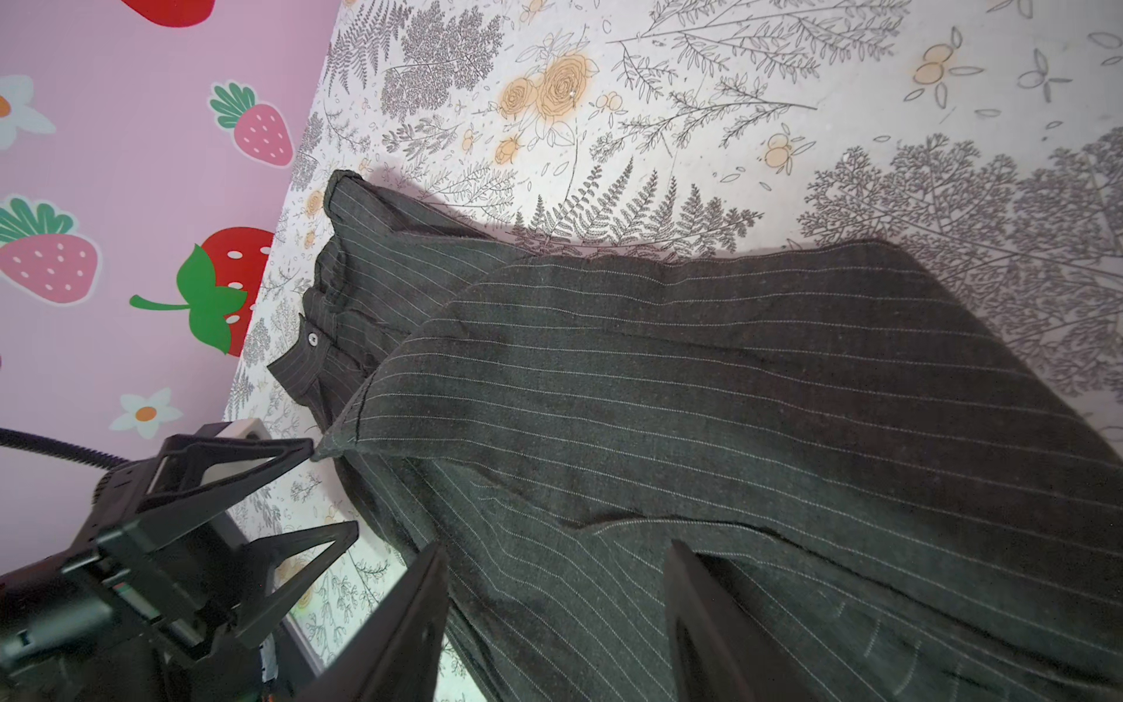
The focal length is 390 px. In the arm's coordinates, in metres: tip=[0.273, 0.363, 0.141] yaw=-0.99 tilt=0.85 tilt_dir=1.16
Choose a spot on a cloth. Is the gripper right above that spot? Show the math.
Cloth: pixel (781, 410)
Going straight down, the gripper lands at: (671, 502)
Error right in the image ≈ 0.049 m
Error up in the image ≈ 0.037 m
Image right, in the arm's axes = (cos(yaw), sin(yaw)) = (cos(-0.99), sin(-0.99)) = (0.549, -0.836)
Image up, in the arm's axes = (-sin(yaw), cos(yaw)) = (0.836, 0.549)
Move = error right × image right + error up × image up = 0.049 × (0.549, -0.836) + 0.037 × (0.836, 0.549) = (0.058, -0.021) m
New position = tip + move = (0.273, 0.363) + (0.058, -0.021) = (0.331, 0.342) m
Distance to move = √(0.058² + (-0.021)²) = 0.062 m
Lined up (within 0.02 m)? 0.062 ≥ 0.02, so no
